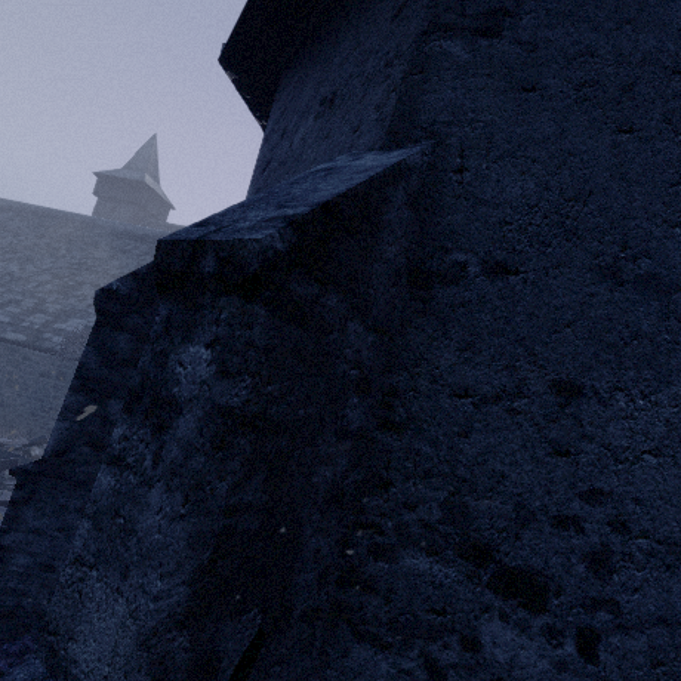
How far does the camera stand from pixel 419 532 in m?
2.39

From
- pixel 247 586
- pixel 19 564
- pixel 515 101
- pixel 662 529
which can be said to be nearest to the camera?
pixel 247 586

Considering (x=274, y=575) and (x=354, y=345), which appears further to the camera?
(x=354, y=345)

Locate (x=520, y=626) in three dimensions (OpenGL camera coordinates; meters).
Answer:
(0.88, -1.40, -2.23)

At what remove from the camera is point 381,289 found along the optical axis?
2.40m

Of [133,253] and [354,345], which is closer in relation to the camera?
[354,345]

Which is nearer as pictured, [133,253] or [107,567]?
[107,567]

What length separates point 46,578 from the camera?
4757mm

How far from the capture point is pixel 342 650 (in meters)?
2.37

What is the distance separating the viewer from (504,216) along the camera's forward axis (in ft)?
8.43

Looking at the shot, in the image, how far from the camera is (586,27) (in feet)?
8.70

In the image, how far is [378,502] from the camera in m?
2.45

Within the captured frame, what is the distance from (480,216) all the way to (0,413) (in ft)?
57.5

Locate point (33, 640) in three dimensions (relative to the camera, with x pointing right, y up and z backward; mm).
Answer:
(-2880, -2831, -4622)

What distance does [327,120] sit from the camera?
3.86 metres

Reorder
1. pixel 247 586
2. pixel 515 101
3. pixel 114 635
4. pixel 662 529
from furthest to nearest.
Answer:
pixel 515 101 → pixel 662 529 → pixel 247 586 → pixel 114 635

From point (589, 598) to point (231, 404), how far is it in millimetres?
1945

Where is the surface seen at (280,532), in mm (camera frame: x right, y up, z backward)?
(-249, -816, -2021)

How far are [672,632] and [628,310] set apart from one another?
1552 millimetres

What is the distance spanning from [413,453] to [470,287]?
0.94 metres

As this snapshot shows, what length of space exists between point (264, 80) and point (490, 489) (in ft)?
19.3

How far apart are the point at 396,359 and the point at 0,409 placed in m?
17.1

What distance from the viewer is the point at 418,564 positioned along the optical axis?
237cm
